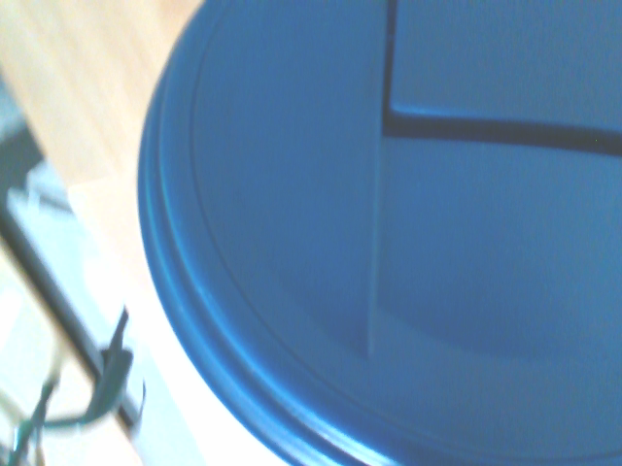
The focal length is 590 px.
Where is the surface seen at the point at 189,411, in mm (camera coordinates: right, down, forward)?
(-99, 148, 479)

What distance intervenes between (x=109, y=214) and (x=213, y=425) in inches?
8.06

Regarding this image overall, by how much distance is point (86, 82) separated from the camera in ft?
1.153

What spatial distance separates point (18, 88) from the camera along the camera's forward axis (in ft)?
1.147

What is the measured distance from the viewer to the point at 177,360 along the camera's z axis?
0.450 m

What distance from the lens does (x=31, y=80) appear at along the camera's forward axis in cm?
34.8

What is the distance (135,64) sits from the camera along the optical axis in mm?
349

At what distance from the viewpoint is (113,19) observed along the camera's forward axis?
334mm

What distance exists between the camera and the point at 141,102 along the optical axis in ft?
1.176

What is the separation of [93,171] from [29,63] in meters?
0.072

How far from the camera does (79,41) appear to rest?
1.115ft

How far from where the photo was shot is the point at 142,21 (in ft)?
1.100

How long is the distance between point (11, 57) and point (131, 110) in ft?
0.233

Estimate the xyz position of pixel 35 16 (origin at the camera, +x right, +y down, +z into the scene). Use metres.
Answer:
(-0.154, -0.118, 0.332)

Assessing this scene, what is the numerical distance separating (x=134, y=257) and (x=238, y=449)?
203 millimetres

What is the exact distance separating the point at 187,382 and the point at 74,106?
0.225 m

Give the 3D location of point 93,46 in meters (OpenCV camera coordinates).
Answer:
(-0.125, -0.105, 0.342)
